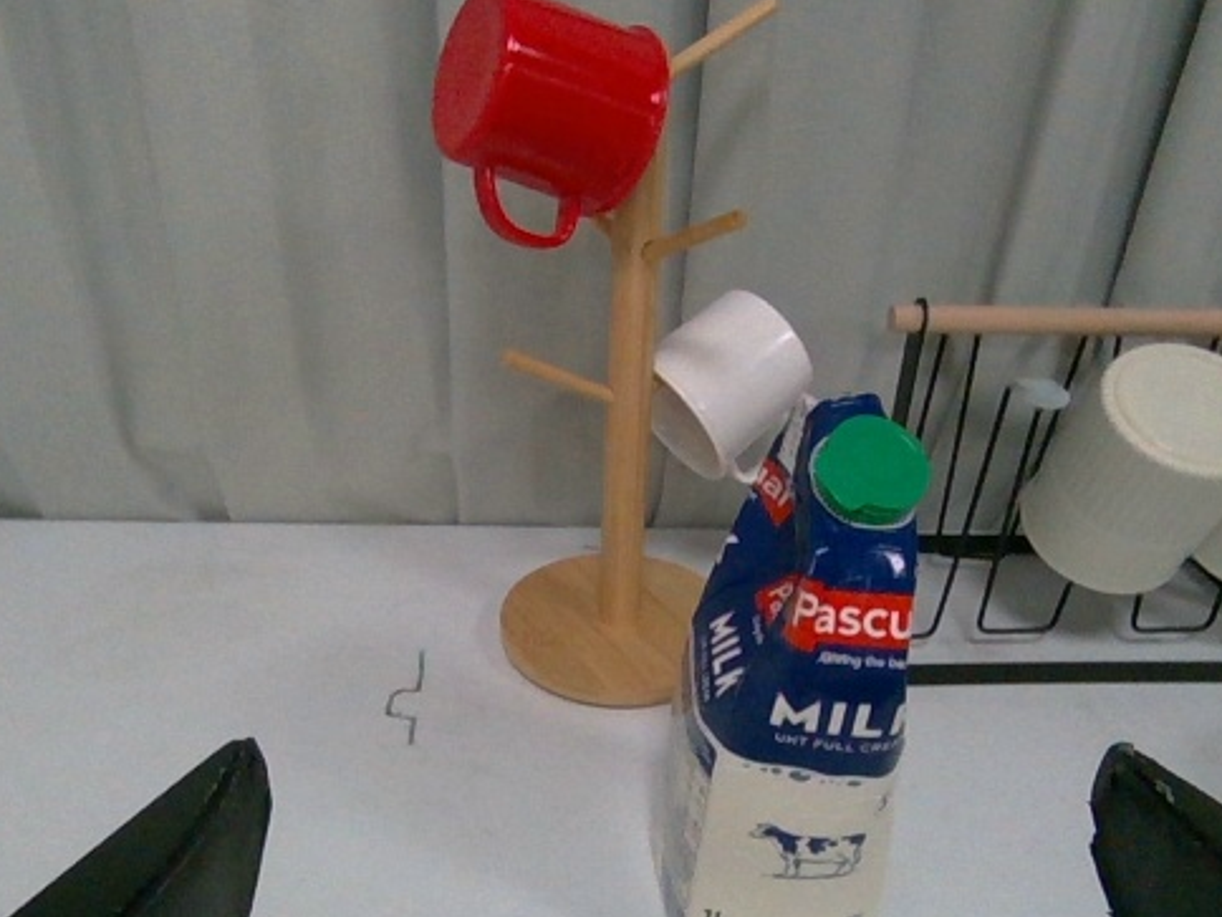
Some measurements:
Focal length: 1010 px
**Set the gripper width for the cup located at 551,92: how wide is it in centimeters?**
8.9 cm

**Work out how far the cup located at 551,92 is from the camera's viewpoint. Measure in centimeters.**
35.7 cm

